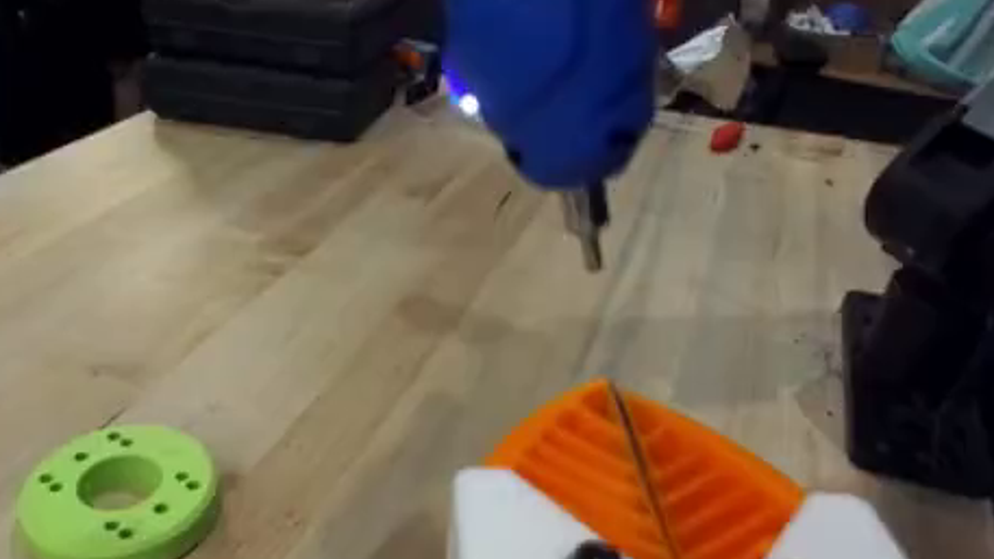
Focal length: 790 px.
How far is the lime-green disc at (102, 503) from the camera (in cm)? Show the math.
Real size ≈ 8.7 cm
Endpoints: (18, 503), (216, 503)
Apparent size = 216 − 18 = 198 px
Depth = focal length × real size ÷ apparent size = 790 × 8.7 ÷ 198 = 34.7 cm
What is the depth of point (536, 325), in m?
0.54
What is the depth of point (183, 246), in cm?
60.7
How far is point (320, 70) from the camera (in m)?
0.77
